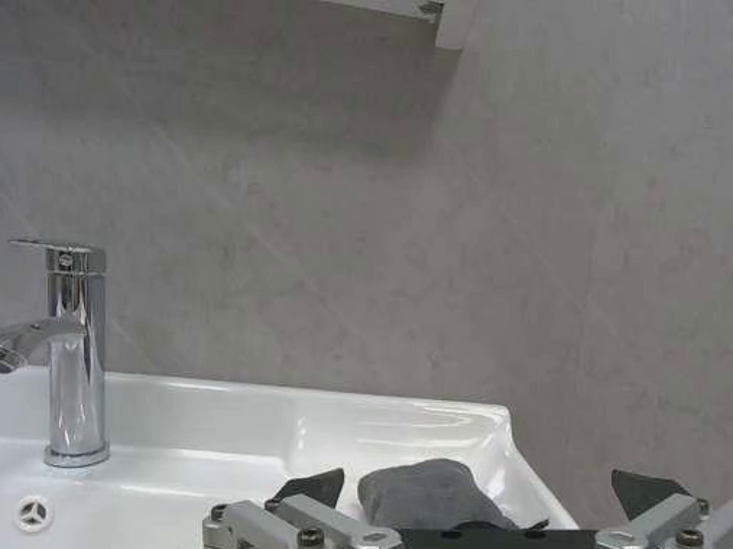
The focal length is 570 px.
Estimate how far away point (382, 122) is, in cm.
56.8
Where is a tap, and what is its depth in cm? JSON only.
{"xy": [71, 331], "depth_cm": 46.3}
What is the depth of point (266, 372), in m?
0.58
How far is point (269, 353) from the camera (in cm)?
58.0
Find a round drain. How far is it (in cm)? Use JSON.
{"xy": [32, 513], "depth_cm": 44.6}
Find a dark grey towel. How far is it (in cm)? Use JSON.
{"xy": [431, 494], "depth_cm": 41.4}
